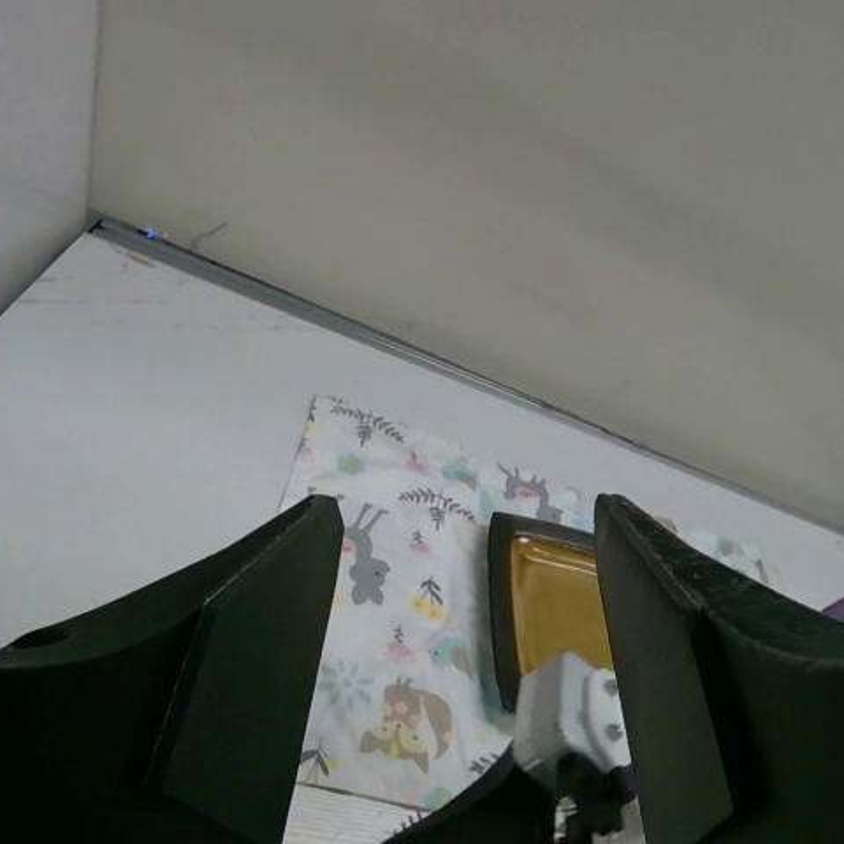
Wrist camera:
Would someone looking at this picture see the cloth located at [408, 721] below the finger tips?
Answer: Yes.
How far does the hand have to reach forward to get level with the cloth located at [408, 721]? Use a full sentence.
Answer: The remaining forward travel before the fingers are even with the cloth located at [408, 721] is 61 mm.
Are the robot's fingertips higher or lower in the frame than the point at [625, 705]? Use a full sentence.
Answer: In the frame, the robot's fingertips appear higher than the point at [625, 705].
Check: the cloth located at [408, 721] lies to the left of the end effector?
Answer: yes
